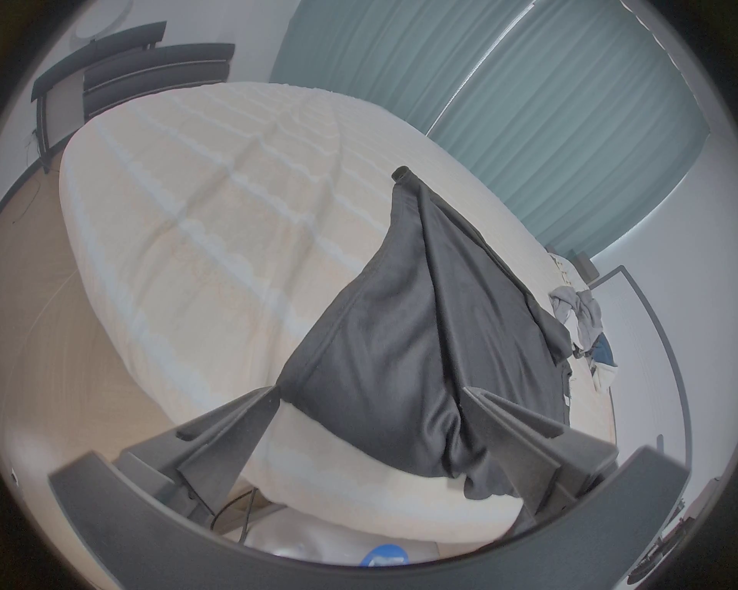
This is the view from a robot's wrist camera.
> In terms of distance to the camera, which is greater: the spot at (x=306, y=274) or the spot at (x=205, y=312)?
The spot at (x=306, y=274)
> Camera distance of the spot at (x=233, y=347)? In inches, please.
Approximately 4.1 inches
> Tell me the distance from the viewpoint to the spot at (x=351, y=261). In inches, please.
Approximately 7.1 inches
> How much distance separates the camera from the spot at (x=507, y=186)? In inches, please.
Approximately 46.9 inches
